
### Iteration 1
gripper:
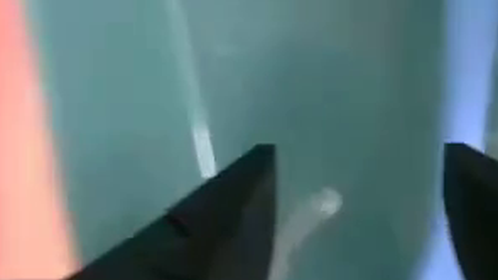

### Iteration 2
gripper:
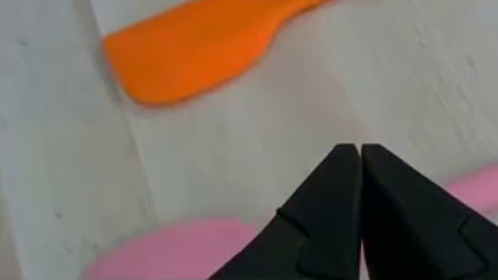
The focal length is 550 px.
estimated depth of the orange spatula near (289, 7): 22.2 centimeters
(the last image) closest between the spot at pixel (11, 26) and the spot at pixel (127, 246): The spot at pixel (127, 246)
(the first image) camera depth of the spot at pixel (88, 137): 18.3 centimeters
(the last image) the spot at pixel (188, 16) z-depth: 22.3 centimeters
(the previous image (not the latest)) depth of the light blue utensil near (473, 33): 17.4 centimeters
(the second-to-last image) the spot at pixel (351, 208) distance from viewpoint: 18.2 centimeters
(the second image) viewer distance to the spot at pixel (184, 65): 21.5 centimeters
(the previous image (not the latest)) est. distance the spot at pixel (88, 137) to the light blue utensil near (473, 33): 13.0 centimeters
